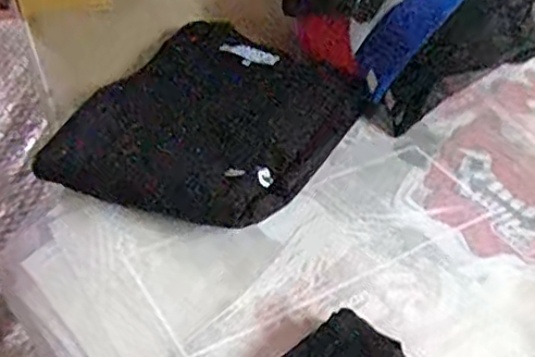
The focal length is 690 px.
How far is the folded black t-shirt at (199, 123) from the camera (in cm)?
61.9
